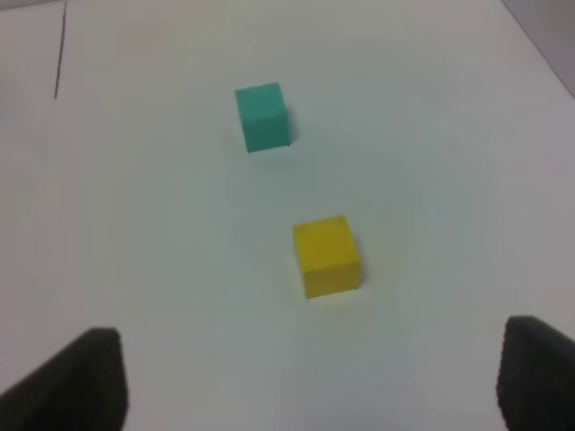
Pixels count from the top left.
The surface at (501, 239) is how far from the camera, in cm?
42.1
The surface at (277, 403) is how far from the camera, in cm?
35.0
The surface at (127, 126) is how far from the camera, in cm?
52.1
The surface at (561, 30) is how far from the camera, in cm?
51.6
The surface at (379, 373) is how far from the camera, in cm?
35.9
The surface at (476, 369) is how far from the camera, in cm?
35.8
